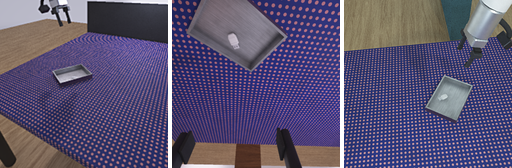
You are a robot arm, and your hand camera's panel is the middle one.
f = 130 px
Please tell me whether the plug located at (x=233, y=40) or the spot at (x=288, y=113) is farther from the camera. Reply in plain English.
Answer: When the plug located at (x=233, y=40) and the spot at (x=288, y=113) are compared by camera distance, the farther is the spot at (x=288, y=113).
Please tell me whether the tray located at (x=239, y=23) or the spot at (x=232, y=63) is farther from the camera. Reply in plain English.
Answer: When the tray located at (x=239, y=23) and the spot at (x=232, y=63) are compared by camera distance, the farther is the spot at (x=232, y=63).
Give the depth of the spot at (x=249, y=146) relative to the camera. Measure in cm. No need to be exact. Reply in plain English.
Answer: The spot at (x=249, y=146) has a depth from the camera of 153 cm.
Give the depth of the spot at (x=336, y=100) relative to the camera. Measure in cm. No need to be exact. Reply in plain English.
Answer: In this image, the depth of the spot at (x=336, y=100) is roughly 47 cm.
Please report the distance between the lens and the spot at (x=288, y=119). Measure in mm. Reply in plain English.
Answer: The range from the camera to the spot at (x=288, y=119) is 555 mm.
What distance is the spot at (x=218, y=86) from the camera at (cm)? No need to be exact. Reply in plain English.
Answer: In this image, the depth of the spot at (x=218, y=86) is roughly 40 cm.
